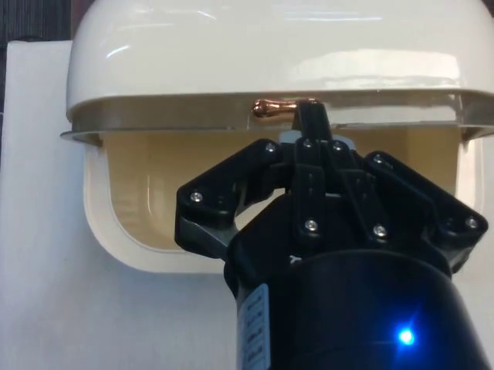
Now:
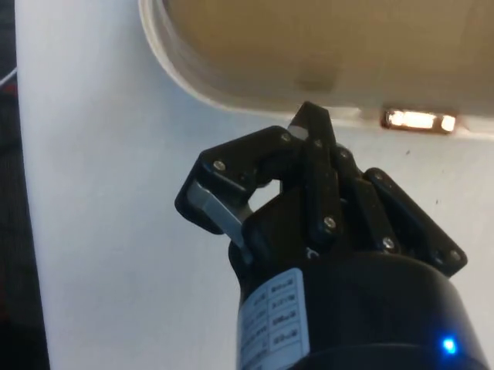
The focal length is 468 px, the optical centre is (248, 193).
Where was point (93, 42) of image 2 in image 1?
[60, 239]
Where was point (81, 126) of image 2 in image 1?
[45, 308]
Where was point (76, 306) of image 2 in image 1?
out of view
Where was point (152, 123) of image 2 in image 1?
[106, 299]
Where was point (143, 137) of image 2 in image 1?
[99, 312]
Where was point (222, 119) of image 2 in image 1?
[165, 289]
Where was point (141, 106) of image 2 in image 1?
[97, 286]
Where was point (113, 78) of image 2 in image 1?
[75, 265]
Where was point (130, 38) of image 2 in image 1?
[90, 232]
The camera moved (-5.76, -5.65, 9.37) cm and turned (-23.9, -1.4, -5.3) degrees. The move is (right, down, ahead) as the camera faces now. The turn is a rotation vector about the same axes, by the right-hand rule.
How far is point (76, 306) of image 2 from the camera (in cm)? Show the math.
Same point in image 1: out of view, so can't triangulate
Depth ≈ 54.8 cm
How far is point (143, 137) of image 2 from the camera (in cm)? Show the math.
Same point in image 1: (99, 312)
Lens distortion: small
Corrected for the turn = (99, 312) rotated by (23.9, 1.4, 5.3) degrees = (112, 100)
Shift in y = 100 - 137 = -37 px
Pixels from centre = 100 - 193 = -93 px
Depth = (focal length × move down - pixels from centre × move ahead) / shift = (468 × (-5.65) - (-93) × 9.37) / (-37) = (-2644.2 - (-871.41)) / (-37) = -1772.79 / (-37) = 47.9 cm
